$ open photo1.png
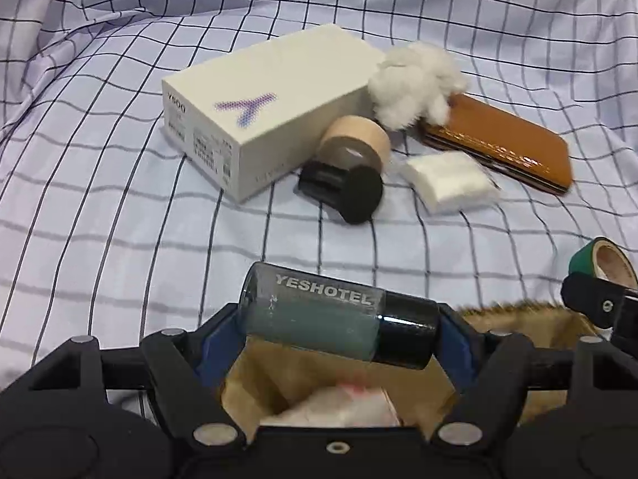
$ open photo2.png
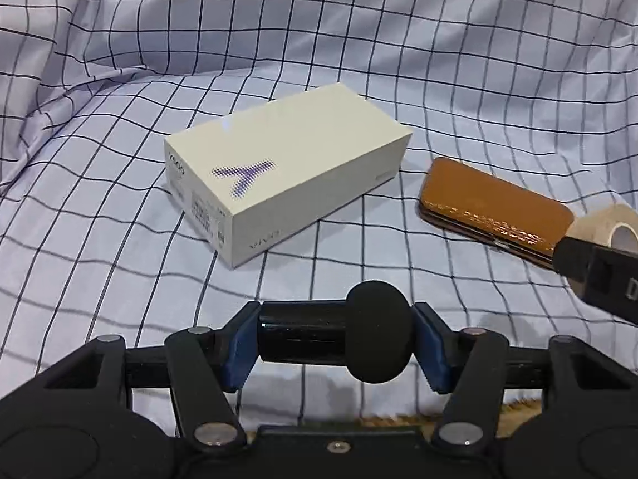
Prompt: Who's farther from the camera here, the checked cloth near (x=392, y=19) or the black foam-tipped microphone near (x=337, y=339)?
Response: checked cloth

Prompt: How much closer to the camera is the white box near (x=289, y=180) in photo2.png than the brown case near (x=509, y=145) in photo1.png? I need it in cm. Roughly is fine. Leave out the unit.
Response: 8

